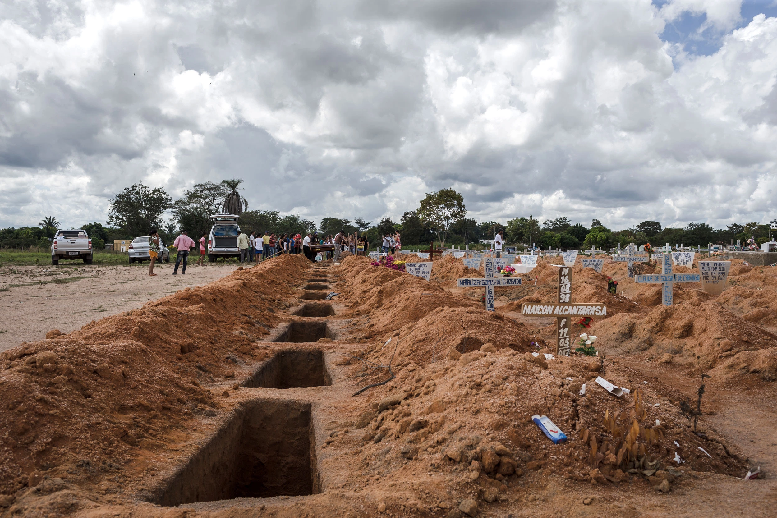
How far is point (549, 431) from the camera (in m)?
2.918
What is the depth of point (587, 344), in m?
5.086
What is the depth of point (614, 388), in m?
3.328
